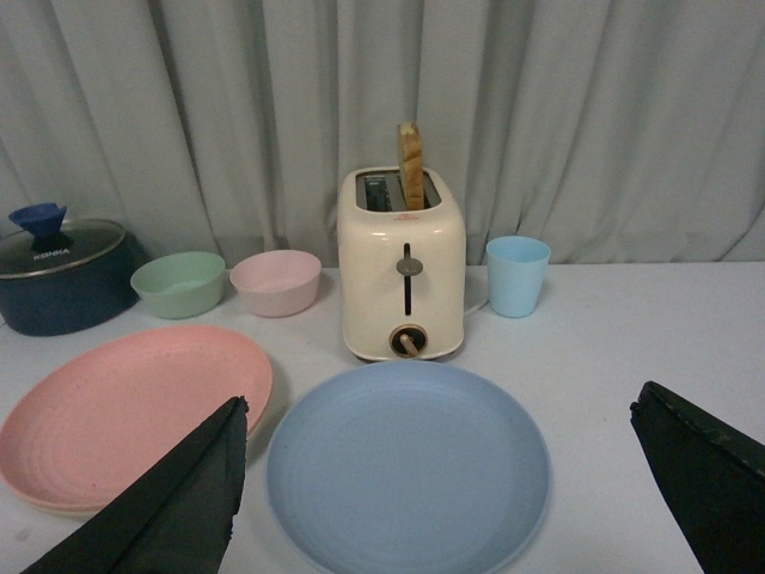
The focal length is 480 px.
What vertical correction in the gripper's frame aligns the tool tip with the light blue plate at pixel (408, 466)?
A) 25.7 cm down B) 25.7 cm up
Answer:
A)
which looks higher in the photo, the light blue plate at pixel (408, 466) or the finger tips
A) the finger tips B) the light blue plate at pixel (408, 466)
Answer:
A)
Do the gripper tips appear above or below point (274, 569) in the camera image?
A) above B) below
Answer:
A)
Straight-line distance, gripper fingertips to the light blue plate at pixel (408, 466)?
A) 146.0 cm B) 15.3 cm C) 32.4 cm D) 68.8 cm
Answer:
C)
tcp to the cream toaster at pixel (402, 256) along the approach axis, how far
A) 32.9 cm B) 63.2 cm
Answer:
A)
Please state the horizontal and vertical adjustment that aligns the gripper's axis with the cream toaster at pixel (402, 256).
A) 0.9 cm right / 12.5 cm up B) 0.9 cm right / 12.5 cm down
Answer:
B)
